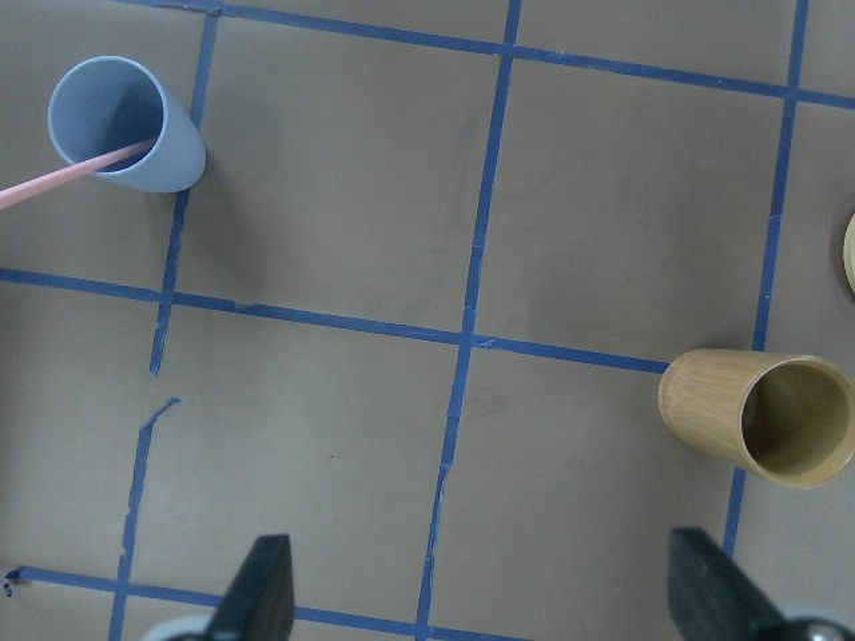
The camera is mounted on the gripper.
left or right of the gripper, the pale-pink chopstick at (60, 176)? Left.
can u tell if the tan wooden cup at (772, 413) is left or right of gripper Right.
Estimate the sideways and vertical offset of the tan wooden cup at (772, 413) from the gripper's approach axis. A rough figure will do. Right by 0.25 m and down by 0.04 m.
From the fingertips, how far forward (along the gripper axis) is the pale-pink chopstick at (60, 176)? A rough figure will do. Approximately 0.22 m.
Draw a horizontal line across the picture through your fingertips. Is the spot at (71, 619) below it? Yep.
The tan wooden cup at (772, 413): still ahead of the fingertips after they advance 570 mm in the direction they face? Nope.
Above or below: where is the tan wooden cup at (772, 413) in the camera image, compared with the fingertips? Above.
